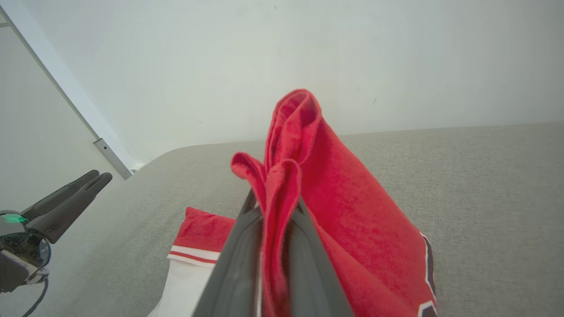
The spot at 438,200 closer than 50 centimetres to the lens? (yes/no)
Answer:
Yes
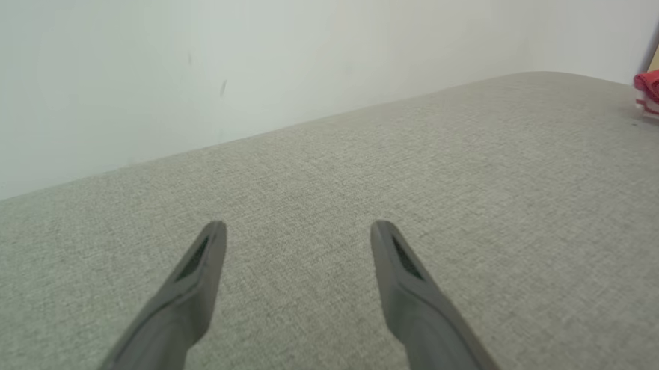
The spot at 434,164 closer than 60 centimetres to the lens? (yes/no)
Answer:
Yes
